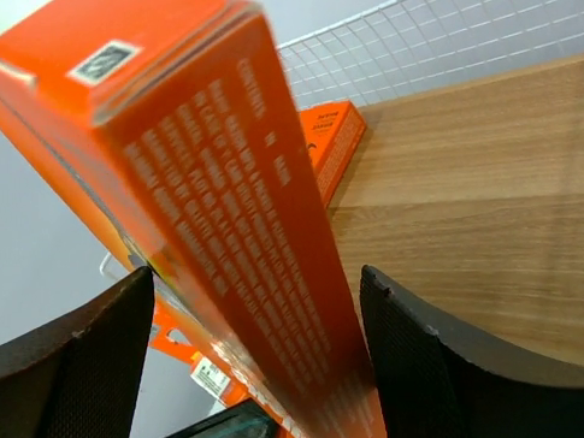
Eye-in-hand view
[request] Quick one: how much further out is pixel (426, 88) than pixel (509, 384)? Reply in plain English.
[reply] From the viewpoint, pixel (426, 88) is farther than pixel (509, 384) by approximately 249 millimeters.
[request] Quick one: how much further out is pixel (444, 31) than pixel (31, 432)? Reply in plain English.
[reply] From the viewpoint, pixel (444, 31) is farther than pixel (31, 432) by approximately 205 millimeters.
[request] Quick one: how much further out is pixel (278, 370) than the pack near (263, 236)? Reply in plain English.
[reply] From the viewpoint, pixel (278, 370) is farther than the pack near (263, 236) by approximately 23 millimeters.
